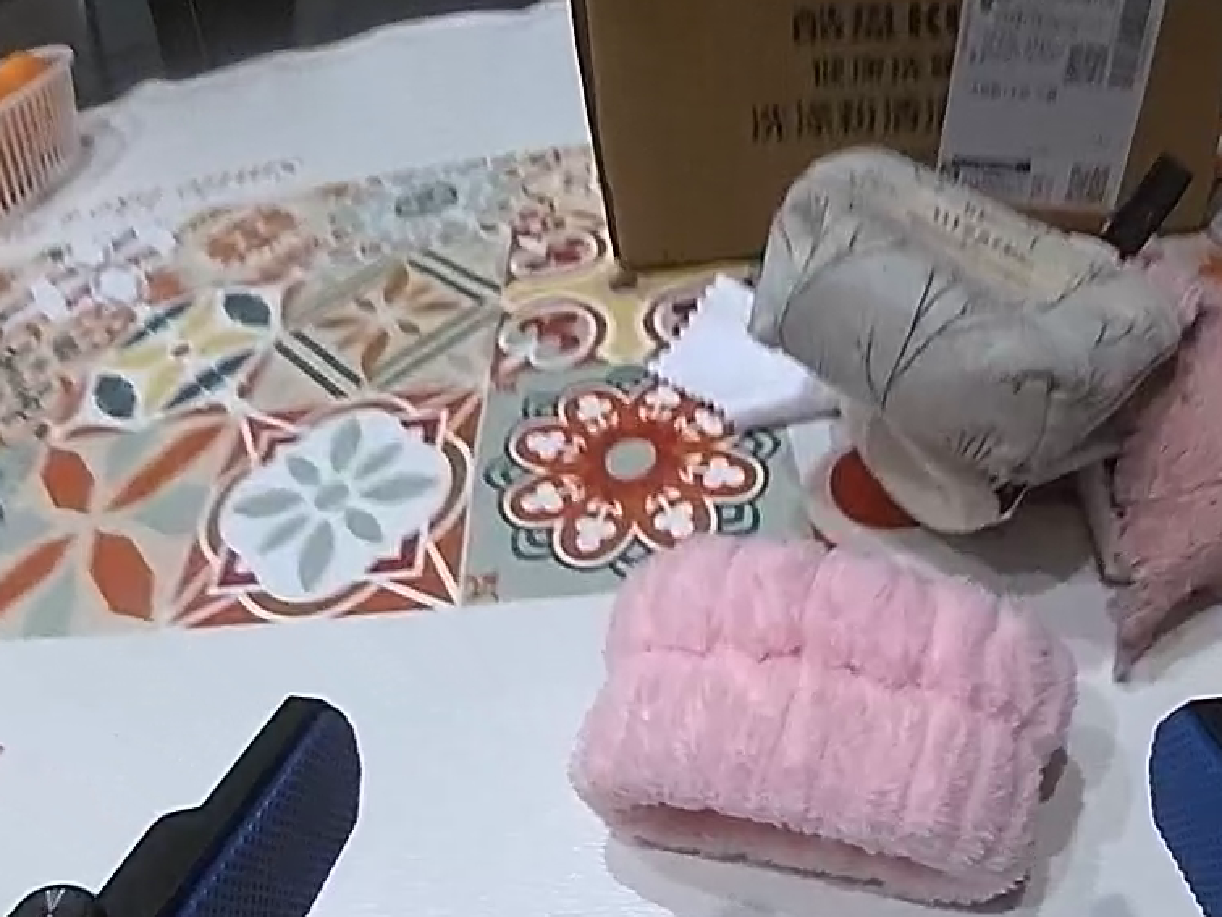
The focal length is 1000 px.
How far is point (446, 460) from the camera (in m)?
0.289
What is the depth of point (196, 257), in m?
0.418
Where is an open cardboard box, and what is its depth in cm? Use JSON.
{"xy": [896, 21], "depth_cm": 30.6}
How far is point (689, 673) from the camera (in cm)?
17.0
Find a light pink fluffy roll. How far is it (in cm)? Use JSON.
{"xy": [825, 717], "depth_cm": 16.1}
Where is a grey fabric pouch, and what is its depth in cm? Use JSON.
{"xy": [965, 332], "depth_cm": 19.3}
